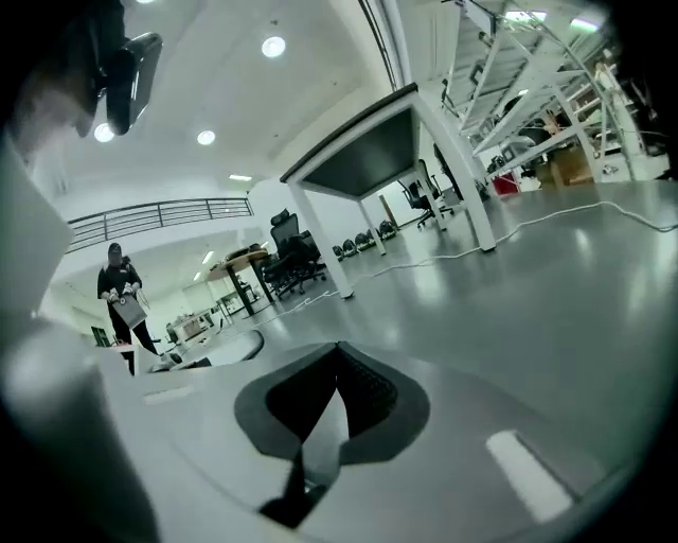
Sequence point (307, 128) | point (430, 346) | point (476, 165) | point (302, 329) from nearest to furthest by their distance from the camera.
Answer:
1. point (430, 346)
2. point (302, 329)
3. point (476, 165)
4. point (307, 128)

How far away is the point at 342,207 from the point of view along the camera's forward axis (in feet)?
12.254

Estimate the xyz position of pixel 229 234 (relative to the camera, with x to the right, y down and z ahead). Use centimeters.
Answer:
(-347.1, -101.5, 443.3)

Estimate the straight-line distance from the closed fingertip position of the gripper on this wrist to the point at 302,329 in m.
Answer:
0.660

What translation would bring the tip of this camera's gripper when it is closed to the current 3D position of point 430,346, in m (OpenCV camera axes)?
(0.189, 0.105, 0.169)

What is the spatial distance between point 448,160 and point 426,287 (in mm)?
513

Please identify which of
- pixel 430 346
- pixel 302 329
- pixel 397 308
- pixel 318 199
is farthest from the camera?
pixel 318 199

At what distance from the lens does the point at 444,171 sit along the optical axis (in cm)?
250.6

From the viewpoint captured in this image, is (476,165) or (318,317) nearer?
(318,317)

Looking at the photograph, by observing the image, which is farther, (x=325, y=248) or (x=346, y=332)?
(x=325, y=248)

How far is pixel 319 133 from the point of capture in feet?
19.840

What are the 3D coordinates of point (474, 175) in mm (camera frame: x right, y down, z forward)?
(1973, -1343, 1747)

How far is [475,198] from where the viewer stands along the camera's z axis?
0.480 m

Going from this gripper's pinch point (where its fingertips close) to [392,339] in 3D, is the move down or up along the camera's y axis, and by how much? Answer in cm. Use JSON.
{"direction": "down", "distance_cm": 12.3}

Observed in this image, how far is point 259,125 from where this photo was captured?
4.380 metres

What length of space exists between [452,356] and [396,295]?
37.3cm

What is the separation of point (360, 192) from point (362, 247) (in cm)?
200.5

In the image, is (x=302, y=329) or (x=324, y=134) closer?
(x=302, y=329)

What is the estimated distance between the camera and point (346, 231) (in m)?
3.824

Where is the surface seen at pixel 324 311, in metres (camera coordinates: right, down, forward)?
(-0.077, 0.230, 0.815)

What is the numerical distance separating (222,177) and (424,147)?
25.094ft

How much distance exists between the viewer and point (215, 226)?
12.838 ft

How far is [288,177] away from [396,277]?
2.512 ft

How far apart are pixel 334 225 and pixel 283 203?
178.5 cm

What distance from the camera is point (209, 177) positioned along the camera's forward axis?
4.695 m

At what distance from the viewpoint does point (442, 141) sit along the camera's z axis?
46.5 centimetres

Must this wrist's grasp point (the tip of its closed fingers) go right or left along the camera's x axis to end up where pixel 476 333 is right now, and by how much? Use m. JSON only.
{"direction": "right", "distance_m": 0.263}
